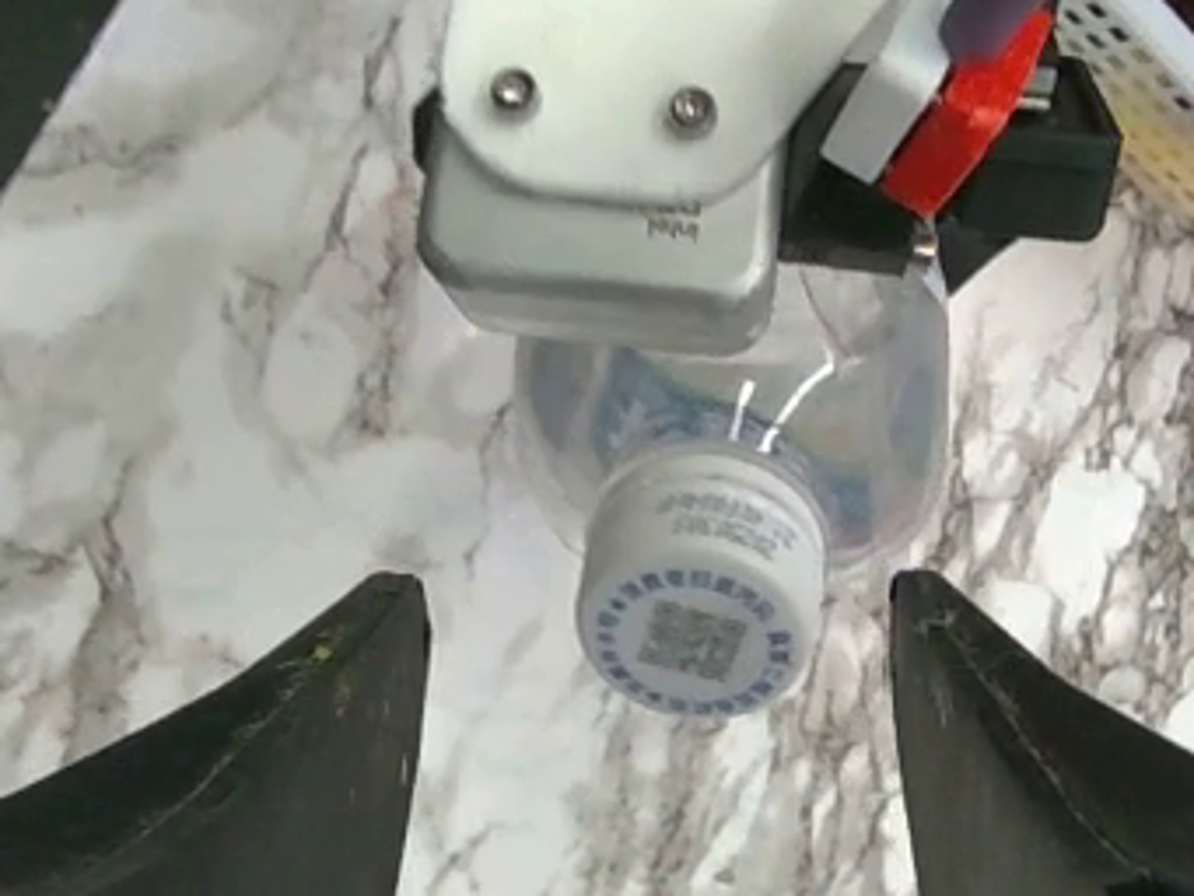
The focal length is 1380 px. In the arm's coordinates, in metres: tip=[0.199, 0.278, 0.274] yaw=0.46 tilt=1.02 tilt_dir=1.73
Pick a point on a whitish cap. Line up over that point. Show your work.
Whitish cap: pixel (702, 589)
Going straight down, the gripper lands at: (615, 605)
Offset right in the image ≈ 0.009 m
Offset up in the image ≈ 0.002 m
Image right, in the arm's axes = (cos(yaw), sin(yaw)) = (cos(0.46), sin(0.46)) = (0.896, 0.444)
Image up, in the arm's axes = (-sin(yaw), cos(yaw)) = (-0.444, 0.896)
Move = offset right · image right + offset up · image up = 0.009 · (0.896, 0.444) + 0.002 · (-0.444, 0.896) = (0.007, 0.006) m
Target = tip + move = (0.199, 0.278) + (0.007, 0.006) = (0.206, 0.284) m
Length of the move = √(0.007² + 0.006²) = 0.009 m
Lined up before moving (within 0.02 m)? 0.009 < 0.02, so yes
